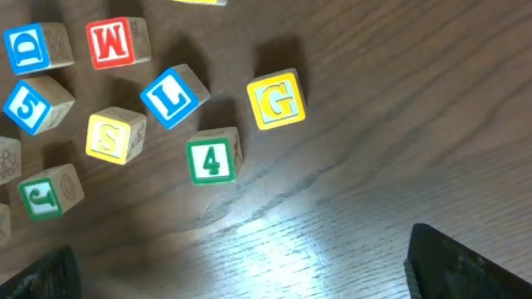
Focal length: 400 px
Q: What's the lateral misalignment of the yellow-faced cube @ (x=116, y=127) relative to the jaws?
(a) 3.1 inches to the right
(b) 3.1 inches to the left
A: (b) 3.1 inches to the left
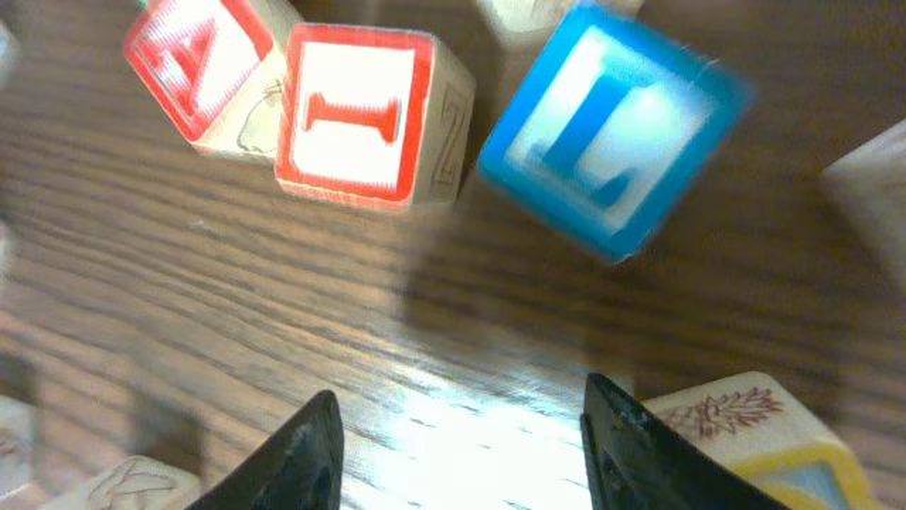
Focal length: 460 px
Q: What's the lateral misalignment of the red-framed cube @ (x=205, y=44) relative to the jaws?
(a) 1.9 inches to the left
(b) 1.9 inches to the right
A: (a) 1.9 inches to the left
